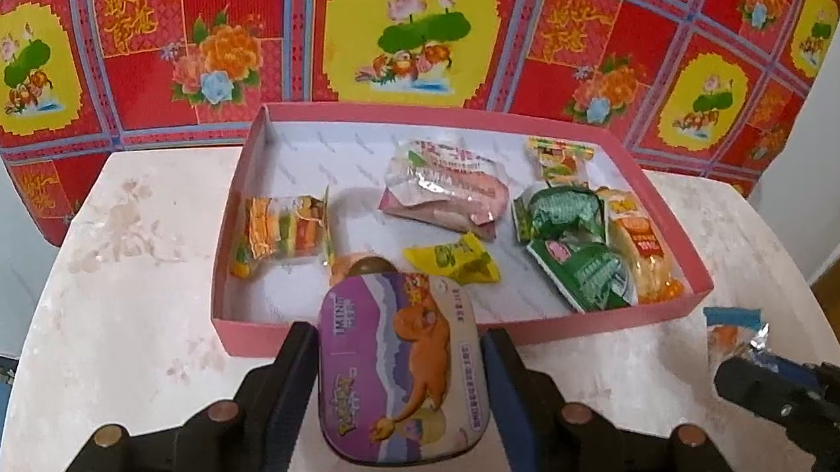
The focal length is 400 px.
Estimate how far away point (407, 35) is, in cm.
24.1
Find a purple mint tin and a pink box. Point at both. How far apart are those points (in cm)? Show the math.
Purple mint tin: at (403, 382), depth ≈ 10.3 cm
Pink box: at (300, 146), depth ≈ 27.9 cm
Difference in the image plane ≈ 12.2 cm
Depth difference = 27.9 − 10.3 = 17.6 cm
Total distance = √(difference in the image plane² + depth difference²) = √(12.2² + 17.6²) = 21.4 cm
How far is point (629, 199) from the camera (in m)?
0.256
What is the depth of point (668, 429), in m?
0.162
